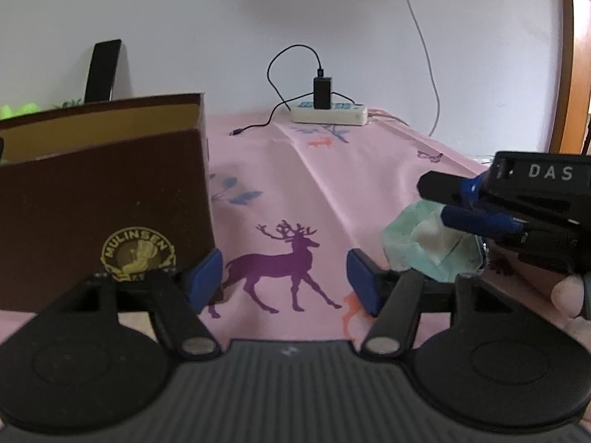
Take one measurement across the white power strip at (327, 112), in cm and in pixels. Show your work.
Real size ~ 16.6 cm
Endpoints: (291, 111), (367, 115)
Apparent size = sqrt((367 - 291)**2 + (115 - 111)**2) = 76 px
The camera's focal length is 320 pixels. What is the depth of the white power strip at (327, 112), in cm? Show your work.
Depth = focal length * real size / apparent size = 320 * 16.6 / 76 = 69.9 cm
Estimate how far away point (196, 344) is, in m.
0.060
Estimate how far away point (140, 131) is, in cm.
31.8
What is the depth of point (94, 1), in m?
0.535
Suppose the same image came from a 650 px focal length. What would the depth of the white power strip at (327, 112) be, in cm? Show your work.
Depth = focal length * real size / apparent size = 650 * 16.6 / 76 = 142.0 cm
